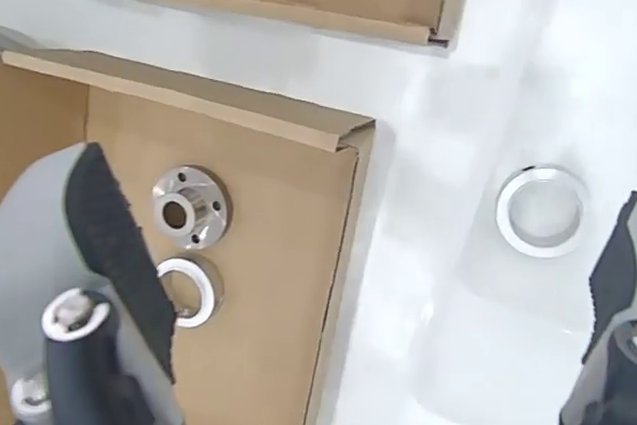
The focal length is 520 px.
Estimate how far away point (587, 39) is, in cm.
26.0
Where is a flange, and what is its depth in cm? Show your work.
Pixel: (191, 209)
Endpoints: (162, 177), (221, 236)
Span in pixels = sqrt((221 - 162)**2 + (236 - 177)**2) = 83 px
Physical span ~ 5.5 cm
Distance from the camera = focal length * physical span / span in pixels = 520 * 5.5 / 83 = 34.5 cm
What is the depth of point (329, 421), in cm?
35.0
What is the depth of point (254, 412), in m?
0.364
